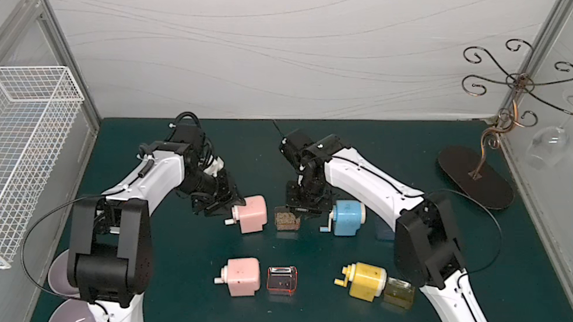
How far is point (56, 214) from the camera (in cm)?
52.2
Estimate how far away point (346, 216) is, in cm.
94.5
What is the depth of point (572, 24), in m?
0.988
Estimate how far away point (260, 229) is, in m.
0.999
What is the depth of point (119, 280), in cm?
54.0
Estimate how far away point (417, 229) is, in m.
0.612
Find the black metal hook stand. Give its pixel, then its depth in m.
(484, 183), 1.077 m
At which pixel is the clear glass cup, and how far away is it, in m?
(546, 145), 0.895 m
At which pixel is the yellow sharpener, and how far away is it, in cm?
(366, 282), 85.2 cm
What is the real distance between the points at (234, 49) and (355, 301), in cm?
67.0
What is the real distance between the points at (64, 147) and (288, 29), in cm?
57.8
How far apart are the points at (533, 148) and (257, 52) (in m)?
0.676
